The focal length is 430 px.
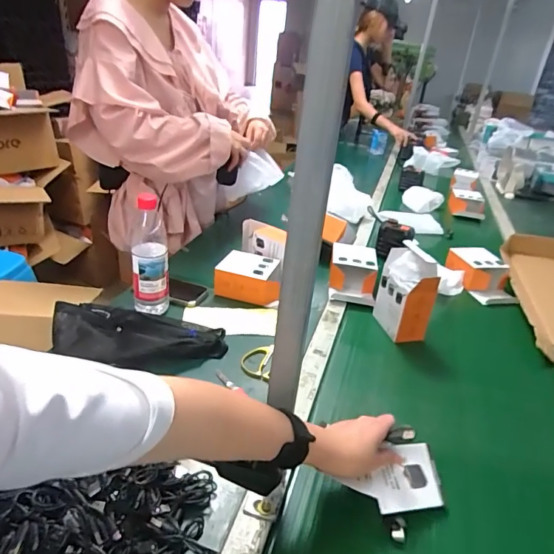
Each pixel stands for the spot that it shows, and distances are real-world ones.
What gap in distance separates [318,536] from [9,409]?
0.427 m

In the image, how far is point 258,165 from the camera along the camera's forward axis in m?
1.142

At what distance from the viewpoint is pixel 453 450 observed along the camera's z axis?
0.596 metres

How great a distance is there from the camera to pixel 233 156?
1050 mm

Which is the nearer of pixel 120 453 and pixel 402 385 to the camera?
pixel 120 453

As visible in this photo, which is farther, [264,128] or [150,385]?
[264,128]

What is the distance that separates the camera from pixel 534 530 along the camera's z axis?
0.501 meters

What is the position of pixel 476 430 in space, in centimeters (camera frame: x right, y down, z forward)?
(29.3, 22.6, 63.3)

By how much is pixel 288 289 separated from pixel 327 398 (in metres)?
0.331

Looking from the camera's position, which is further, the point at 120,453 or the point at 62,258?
the point at 62,258

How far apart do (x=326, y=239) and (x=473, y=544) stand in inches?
27.63

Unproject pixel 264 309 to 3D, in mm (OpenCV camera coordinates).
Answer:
(-26, 66, 865)

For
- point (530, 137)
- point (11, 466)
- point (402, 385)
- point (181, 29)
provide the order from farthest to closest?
point (530, 137)
point (181, 29)
point (402, 385)
point (11, 466)

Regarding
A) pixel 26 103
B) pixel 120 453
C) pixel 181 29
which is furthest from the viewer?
pixel 26 103

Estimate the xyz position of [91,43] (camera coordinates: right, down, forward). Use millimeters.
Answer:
(-397, -499, 914)

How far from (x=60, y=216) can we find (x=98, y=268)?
0.350m

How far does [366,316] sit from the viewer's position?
0.880 metres

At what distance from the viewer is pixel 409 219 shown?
1.365 metres

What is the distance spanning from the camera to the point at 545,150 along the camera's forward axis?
6.779 feet

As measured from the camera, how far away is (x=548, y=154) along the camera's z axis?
2056 millimetres

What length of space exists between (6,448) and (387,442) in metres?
0.422

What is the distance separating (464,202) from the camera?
5.056 ft

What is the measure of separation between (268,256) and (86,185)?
5.326ft
